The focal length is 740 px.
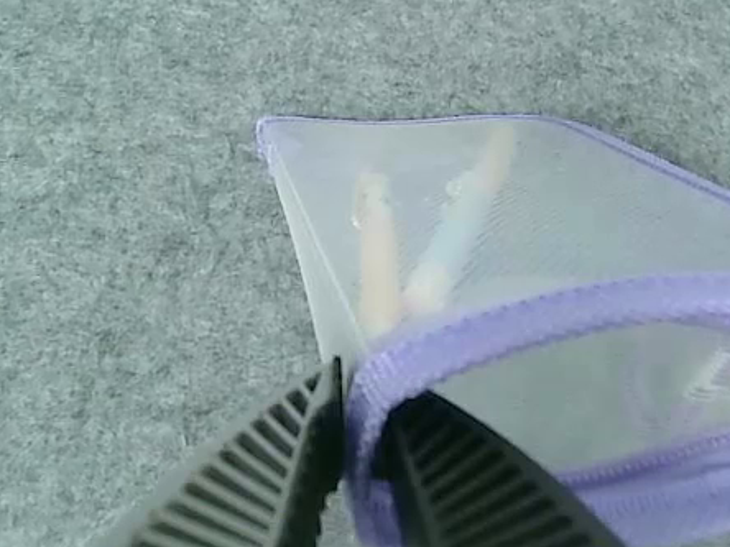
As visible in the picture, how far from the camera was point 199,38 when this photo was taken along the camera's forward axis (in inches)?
12.37

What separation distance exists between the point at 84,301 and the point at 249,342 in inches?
2.49

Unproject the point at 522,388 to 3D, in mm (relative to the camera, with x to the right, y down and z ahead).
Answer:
(59, 43, 276)

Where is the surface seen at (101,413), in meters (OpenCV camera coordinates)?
(-0.097, 0.052, 0.282)

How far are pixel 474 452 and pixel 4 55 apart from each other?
27.9 cm

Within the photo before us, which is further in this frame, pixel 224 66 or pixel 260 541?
pixel 224 66

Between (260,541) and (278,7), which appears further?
(278,7)

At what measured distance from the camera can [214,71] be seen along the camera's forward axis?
1.024ft

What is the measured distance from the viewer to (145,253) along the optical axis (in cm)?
29.5

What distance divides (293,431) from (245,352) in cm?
18.2

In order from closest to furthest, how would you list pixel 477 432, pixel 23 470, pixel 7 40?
pixel 477 432 → pixel 23 470 → pixel 7 40

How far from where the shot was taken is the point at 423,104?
1.044 ft

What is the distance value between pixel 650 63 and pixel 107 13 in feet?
0.78

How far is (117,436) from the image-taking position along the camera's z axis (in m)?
0.28

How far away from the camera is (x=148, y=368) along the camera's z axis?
286 millimetres

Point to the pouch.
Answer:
(572,293)

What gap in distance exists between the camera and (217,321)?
0.29m

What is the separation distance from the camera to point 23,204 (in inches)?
11.58
